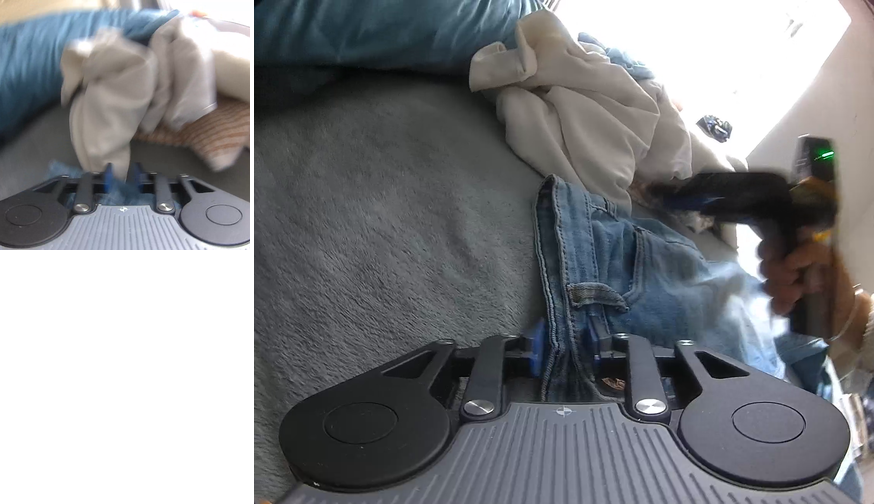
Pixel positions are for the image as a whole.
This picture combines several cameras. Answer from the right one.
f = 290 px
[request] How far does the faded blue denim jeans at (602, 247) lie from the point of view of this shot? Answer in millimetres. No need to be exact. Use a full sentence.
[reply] The camera is separated from the faded blue denim jeans at (602, 247) by 221 millimeters.
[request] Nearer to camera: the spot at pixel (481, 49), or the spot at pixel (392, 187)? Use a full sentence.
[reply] Comparing how far the spot at pixel (481, 49) and the spot at pixel (392, 187) are from the camera, the nearer is the spot at pixel (392, 187).
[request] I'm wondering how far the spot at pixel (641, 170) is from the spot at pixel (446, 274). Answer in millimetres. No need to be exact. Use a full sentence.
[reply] A straight line from the spot at pixel (446, 274) to the spot at pixel (641, 170) would be 306 millimeters long.
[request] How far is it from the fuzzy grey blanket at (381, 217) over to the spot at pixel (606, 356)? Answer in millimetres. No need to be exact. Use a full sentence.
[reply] The spot at pixel (606, 356) lies at a distance from the fuzzy grey blanket at (381, 217) of about 145 millimeters.
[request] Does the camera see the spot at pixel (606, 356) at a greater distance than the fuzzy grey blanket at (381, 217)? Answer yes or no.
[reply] no
